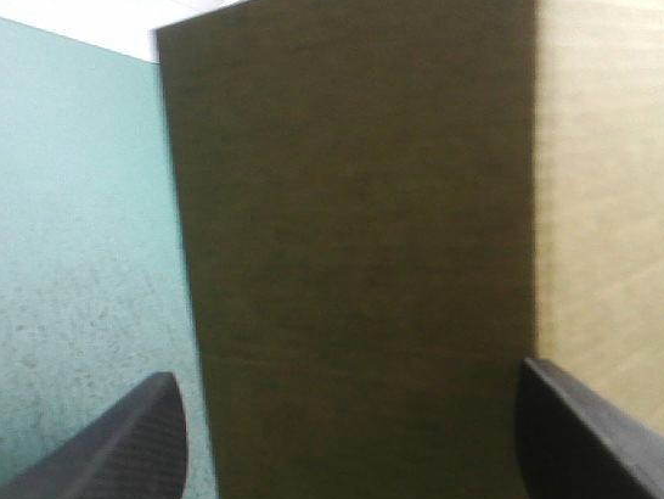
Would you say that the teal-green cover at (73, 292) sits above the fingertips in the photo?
yes
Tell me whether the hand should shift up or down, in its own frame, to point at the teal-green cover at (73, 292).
down
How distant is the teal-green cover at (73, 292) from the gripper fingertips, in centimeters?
38.7
